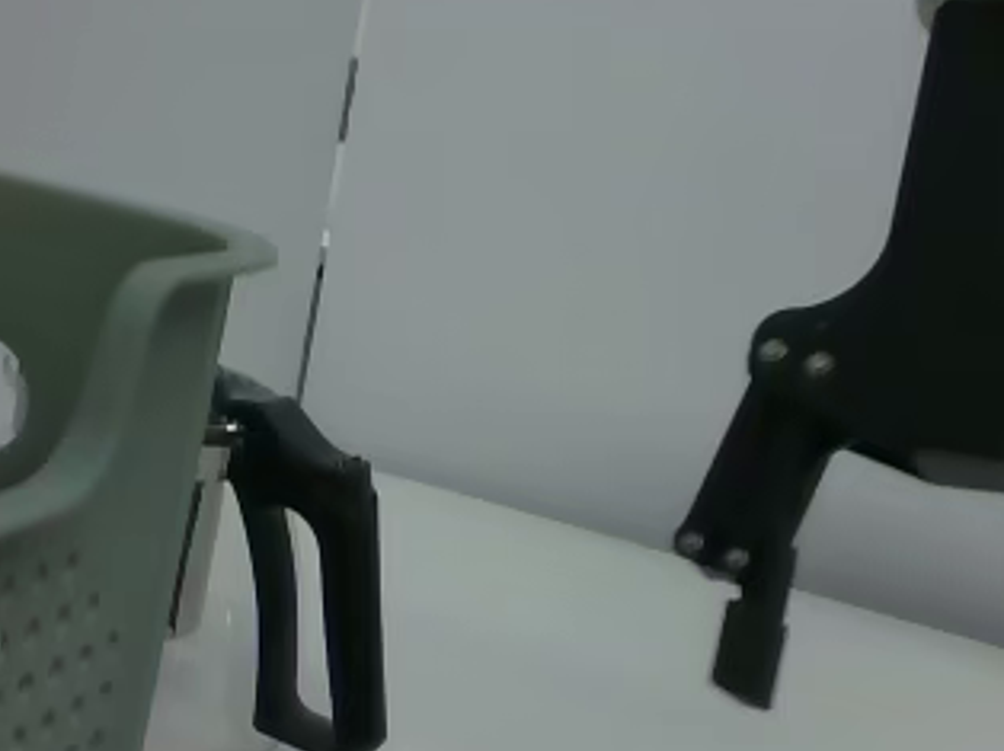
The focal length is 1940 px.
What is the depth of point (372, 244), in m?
1.001
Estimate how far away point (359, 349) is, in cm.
101.3
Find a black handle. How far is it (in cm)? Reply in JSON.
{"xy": [282, 464], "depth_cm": 56.6}
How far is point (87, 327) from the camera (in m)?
0.417
